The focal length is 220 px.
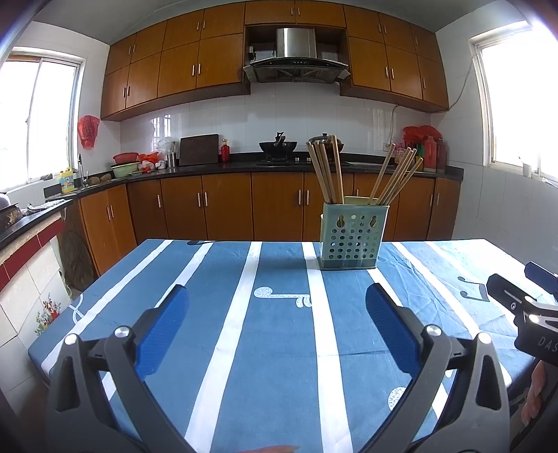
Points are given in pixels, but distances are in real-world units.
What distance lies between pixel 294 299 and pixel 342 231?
0.161 m

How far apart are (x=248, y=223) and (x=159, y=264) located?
1.199 metres

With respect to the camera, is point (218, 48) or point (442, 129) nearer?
point (218, 48)

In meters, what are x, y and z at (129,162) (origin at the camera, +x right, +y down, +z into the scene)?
(-1.555, -0.677, 1.776)

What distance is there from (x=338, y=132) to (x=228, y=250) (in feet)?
6.068

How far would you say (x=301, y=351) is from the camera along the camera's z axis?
24.3cm

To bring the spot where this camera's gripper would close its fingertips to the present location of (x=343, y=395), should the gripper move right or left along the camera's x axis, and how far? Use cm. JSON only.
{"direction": "right", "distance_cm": 7.2}

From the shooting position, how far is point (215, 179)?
59.89 inches

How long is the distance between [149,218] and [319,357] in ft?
6.071

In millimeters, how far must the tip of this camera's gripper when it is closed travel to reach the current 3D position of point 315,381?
163

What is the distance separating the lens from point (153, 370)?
63 mm

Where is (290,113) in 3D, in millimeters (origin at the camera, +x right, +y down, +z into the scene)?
(121, -1100, 1866)

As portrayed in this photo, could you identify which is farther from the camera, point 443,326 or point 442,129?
point 442,129

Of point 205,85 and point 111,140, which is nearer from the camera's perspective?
point 205,85

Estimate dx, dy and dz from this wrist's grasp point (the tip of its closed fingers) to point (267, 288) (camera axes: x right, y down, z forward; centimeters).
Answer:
(-2.0, 7.6, 25.0)

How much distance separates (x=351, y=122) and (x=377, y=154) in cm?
43.1

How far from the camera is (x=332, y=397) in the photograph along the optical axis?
0.569 ft

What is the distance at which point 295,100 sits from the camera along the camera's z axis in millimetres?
1822

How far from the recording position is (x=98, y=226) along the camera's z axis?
119.5 centimetres

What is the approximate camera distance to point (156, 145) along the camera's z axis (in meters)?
1.973

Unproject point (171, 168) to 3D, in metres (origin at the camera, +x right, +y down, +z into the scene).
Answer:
(-1.014, -0.558, 1.806)

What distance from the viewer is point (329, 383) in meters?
0.193

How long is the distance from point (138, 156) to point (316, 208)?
1909 mm

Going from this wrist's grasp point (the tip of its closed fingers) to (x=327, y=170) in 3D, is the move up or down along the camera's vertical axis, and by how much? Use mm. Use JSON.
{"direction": "up", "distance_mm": 130}

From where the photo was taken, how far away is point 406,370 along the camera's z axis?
61 millimetres

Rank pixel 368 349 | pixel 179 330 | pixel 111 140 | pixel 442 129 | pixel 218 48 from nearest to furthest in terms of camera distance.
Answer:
pixel 368 349 → pixel 179 330 → pixel 218 48 → pixel 442 129 → pixel 111 140

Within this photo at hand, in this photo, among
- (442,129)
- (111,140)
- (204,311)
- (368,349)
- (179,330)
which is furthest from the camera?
(111,140)
